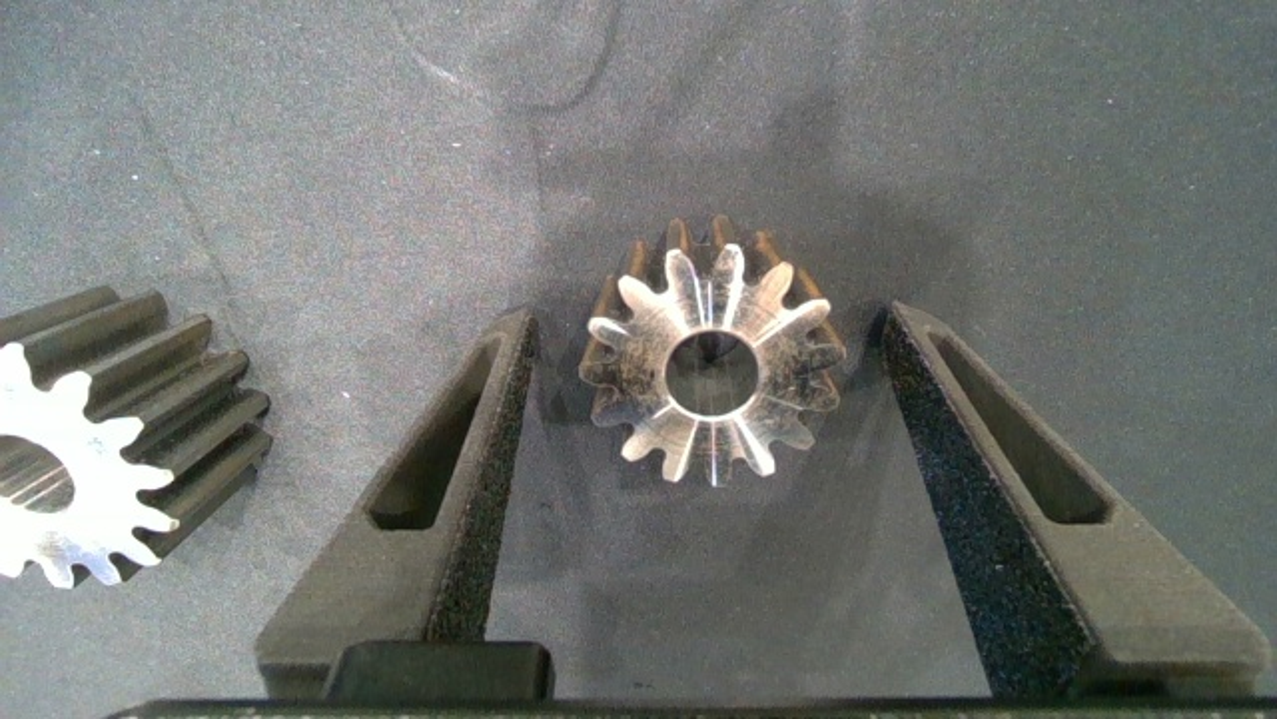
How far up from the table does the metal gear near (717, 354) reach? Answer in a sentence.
It stands 2.4 centimetres high.
